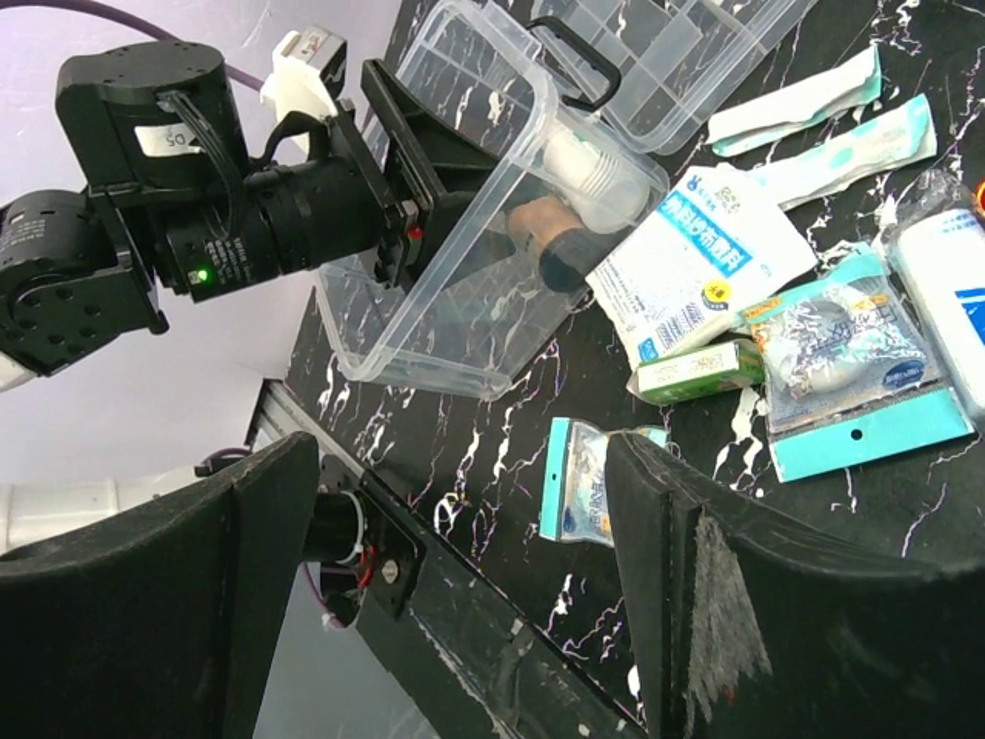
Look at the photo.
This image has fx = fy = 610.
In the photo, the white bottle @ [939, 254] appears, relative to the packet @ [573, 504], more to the right.
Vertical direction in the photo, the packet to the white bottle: up.
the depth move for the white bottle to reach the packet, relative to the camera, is farther
